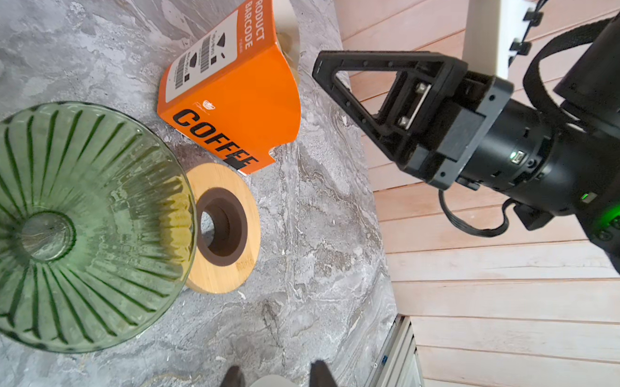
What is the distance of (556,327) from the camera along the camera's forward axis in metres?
0.632

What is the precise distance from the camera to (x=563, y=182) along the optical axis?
23.1 centimetres

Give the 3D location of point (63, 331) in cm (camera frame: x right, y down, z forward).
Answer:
(-9.6, 5.0, 11.1)

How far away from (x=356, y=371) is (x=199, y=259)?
1.179ft

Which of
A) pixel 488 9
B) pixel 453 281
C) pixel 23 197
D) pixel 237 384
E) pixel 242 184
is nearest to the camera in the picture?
pixel 237 384

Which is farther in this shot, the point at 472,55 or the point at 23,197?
the point at 472,55

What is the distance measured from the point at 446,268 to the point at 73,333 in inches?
27.55

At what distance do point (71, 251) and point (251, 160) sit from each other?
0.164 metres

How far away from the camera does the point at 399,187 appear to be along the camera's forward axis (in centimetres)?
70.4

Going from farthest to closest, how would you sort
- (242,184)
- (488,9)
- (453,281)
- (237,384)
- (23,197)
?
1. (453,281)
2. (242,184)
3. (488,9)
4. (23,197)
5. (237,384)

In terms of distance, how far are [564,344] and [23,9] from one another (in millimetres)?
865

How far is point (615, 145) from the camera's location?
0.227m

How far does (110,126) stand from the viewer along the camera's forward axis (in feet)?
0.442

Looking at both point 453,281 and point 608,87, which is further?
point 453,281

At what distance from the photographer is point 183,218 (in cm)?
16.4

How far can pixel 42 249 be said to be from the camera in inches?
6.49

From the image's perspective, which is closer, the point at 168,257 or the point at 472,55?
the point at 168,257

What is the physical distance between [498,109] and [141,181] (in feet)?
0.644

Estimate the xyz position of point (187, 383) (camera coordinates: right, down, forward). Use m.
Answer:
(-0.095, 0.138, 0.232)

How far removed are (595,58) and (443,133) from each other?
104 mm

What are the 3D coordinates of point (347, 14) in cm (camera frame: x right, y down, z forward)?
(7.4, -35.2, 68.1)

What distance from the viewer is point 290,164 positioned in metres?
0.404

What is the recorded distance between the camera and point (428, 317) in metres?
0.733
